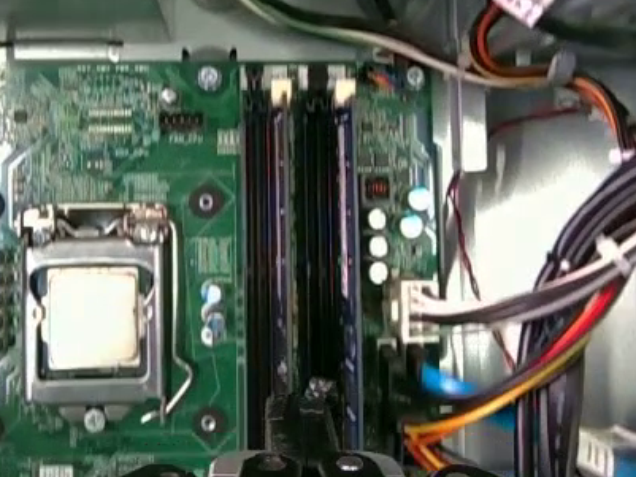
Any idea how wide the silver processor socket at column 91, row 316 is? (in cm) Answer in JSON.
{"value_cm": 4.6}
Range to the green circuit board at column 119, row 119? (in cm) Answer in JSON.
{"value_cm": 21.8}
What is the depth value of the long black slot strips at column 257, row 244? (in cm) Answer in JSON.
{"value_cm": 21.3}
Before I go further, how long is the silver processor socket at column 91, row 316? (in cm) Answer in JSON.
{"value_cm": 6.6}
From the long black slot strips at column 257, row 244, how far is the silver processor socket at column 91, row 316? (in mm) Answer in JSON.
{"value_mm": 60}
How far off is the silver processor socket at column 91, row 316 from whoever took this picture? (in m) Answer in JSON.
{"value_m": 0.207}
